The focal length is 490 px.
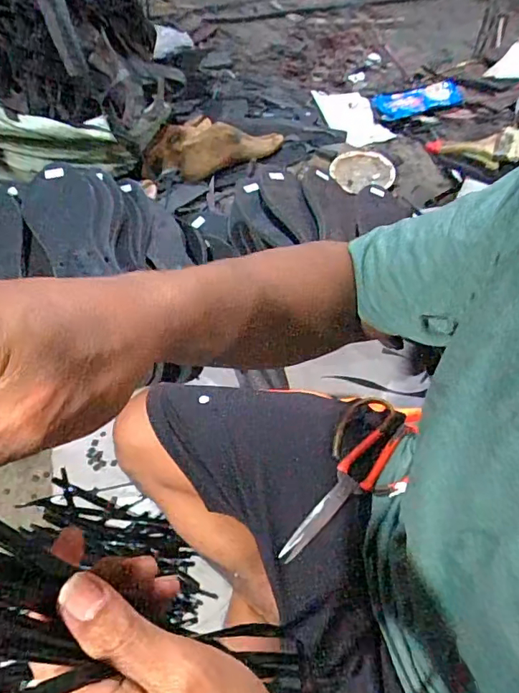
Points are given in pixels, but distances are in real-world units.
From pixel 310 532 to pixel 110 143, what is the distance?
783 millimetres

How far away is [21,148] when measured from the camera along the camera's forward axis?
856 mm

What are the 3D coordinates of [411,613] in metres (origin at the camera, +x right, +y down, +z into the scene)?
(0.149, 0.260, 0.480)

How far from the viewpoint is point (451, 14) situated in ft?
4.324

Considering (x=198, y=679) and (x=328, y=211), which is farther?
(x=328, y=211)

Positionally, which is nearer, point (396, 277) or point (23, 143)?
point (396, 277)

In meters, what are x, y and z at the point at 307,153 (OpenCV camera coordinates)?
(0.106, -0.421, 1.075)

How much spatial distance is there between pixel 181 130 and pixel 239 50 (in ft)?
1.464

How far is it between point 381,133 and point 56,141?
0.699 meters

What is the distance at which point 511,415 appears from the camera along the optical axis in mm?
275

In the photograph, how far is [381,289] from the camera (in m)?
0.348

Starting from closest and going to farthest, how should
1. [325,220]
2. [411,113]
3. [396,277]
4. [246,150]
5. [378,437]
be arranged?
[396,277] → [378,437] → [325,220] → [246,150] → [411,113]

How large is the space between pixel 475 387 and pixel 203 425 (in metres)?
0.333

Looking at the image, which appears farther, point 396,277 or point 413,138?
point 413,138

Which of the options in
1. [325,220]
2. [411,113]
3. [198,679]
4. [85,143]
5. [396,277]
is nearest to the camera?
[198,679]

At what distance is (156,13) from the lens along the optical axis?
1175 mm

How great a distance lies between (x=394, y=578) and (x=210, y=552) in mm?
214

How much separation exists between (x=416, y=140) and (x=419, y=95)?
198mm

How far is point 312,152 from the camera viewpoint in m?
1.081

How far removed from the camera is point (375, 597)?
502 millimetres

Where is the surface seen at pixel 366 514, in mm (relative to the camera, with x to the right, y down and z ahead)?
(117, 182, 535)

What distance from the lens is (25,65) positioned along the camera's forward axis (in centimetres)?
80.4

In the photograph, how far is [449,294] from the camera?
319 millimetres
